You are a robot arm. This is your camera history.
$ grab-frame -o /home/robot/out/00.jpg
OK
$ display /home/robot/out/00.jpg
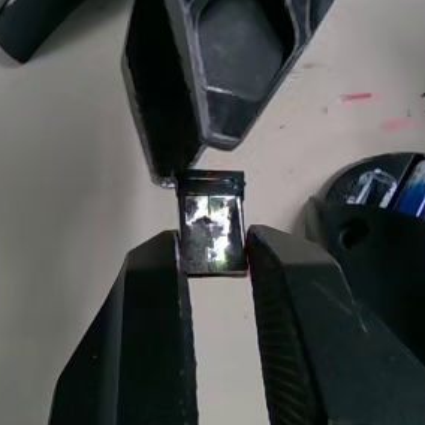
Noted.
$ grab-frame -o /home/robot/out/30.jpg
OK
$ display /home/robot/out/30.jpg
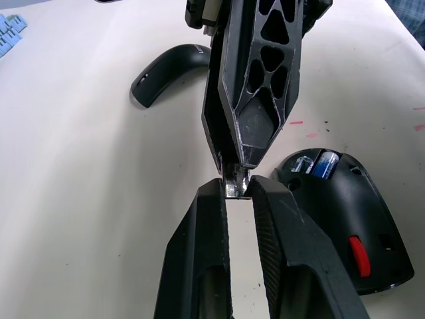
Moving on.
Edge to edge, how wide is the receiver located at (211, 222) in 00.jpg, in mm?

11 millimeters, roughly.

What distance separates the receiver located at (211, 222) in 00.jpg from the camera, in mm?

Roughly 101 millimeters from the viewpoint.

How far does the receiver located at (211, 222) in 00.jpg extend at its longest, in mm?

Around 18 millimeters, longest side.

